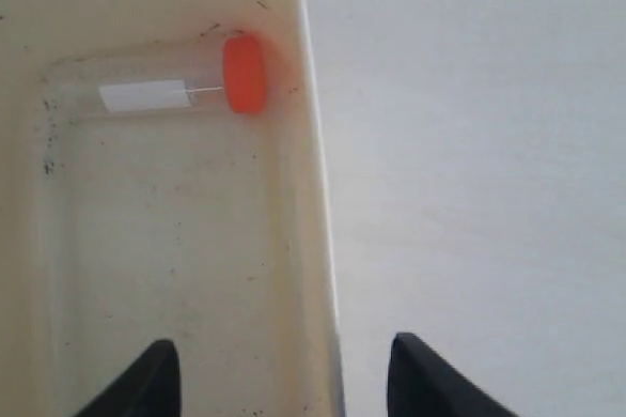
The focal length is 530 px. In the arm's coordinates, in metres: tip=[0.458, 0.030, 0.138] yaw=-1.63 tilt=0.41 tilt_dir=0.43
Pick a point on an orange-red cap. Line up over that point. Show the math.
Orange-red cap: pixel (243, 56)
Where the gripper would land: (332, 302)
Error right in the image ≈ -0.043 m
Error up in the image ≈ 0.115 m
Image right, in the arm's axes = (cos(yaw), sin(yaw)) = (cos(-1.63), sin(-1.63)) = (-0.059, -0.998)
Image up, in the arm's axes = (-sin(yaw), cos(yaw)) = (0.998, -0.059)
Move = error right * image right + error up * image up = -0.043 * (-0.059, -0.998) + 0.115 * (0.998, -0.059) = (0.117, 0.036) m
New position = tip + move = (0.458, 0.030) + (0.117, 0.036) = (0.575, 0.066) m
Length of the move = sqrt(0.117^2 + 0.036^2) = 0.122 m
Lined up to begin with (within 0.02 m)? 0.122 >= 0.02, so no
